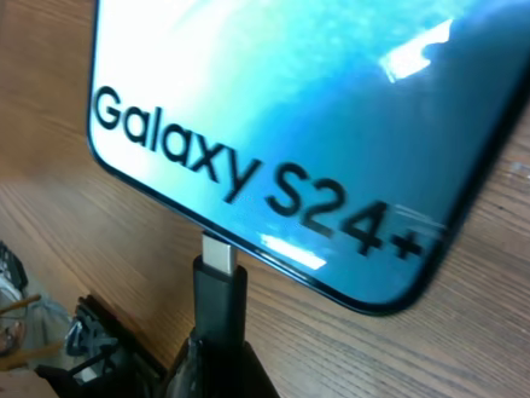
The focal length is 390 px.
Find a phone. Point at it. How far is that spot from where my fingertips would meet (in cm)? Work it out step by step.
Where the fingertips would meet: pixel (227, 360), depth ≈ 9.5 cm
Phone: pixel (302, 119), depth ≈ 5.6 cm
Forward = object depth - fingertip depth = 5.6 - 9.5 = -3.9 cm
Right of the fingertips ≈ 1.1 cm
Down from the fingertips ≈ -4.9 cm
Straight-line distance = √(forward² + right² + down²) = √((-3.9)² + 1.1² + (-4.9)²) = 6.4 cm
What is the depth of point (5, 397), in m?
0.29
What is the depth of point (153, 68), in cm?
6.8
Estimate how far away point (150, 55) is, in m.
0.07
